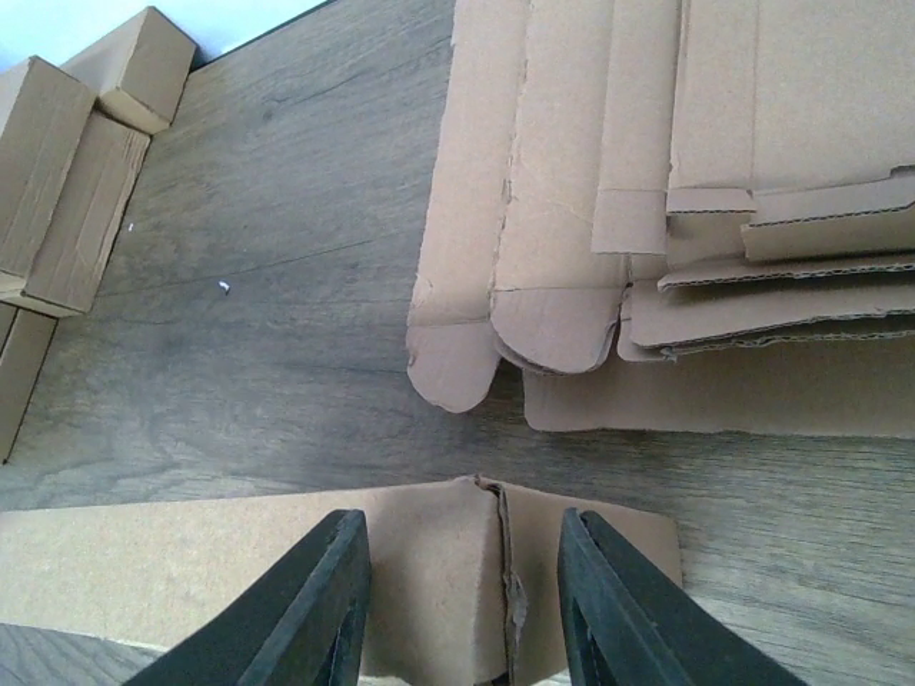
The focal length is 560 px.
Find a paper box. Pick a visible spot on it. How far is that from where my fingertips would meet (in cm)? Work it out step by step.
Where the fingertips would meet: pixel (464, 544), depth ≈ 9.5 cm
Paper box: pixel (65, 275), depth ≈ 47.7 cm
Ahead = object depth − fingertip depth = 47.7 − 9.5 = 38.2 cm
Right of the fingertips ≈ -33.9 cm
Down from the fingertips ≈ -9.3 cm
Distance = √(ahead² + right² + down²) = √(38.2² + (-33.9)² + (-9.3)²) = 51.9 cm
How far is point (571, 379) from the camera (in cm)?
21.8
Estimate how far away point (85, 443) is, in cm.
42.8
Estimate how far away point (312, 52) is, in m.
0.43
